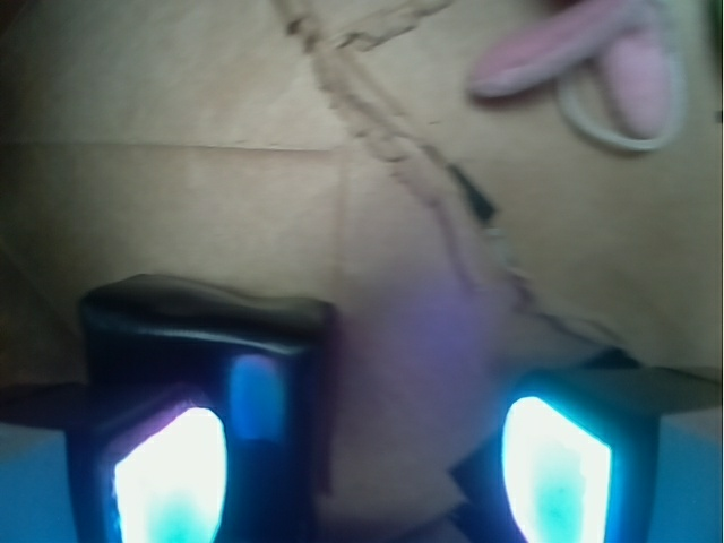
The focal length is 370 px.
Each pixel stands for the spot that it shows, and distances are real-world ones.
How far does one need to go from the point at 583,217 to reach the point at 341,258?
0.169ft

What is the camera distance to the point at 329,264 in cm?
8.0

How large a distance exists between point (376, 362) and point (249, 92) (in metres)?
0.063

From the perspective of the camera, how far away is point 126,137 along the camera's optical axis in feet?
0.256

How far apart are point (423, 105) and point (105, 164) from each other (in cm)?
7.0

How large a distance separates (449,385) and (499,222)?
0.037 m

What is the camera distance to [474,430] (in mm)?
85

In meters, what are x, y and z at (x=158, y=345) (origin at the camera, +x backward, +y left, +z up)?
(-0.065, 0.033, -0.012)

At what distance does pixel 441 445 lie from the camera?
0.086 m

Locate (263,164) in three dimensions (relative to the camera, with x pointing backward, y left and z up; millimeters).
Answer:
(-77, 17, 23)

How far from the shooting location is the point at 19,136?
8.0 cm

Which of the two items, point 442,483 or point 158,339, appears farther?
point 442,483

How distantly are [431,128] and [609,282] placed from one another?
51 mm

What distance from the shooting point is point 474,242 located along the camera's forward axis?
3.01 inches

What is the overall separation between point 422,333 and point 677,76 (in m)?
0.077

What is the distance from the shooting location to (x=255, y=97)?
0.074 m

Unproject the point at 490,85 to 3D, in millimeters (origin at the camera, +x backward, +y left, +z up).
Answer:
(-66, -26, 35)

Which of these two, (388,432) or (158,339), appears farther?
(388,432)

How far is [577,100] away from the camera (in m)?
0.071

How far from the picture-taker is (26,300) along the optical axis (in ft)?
0.290
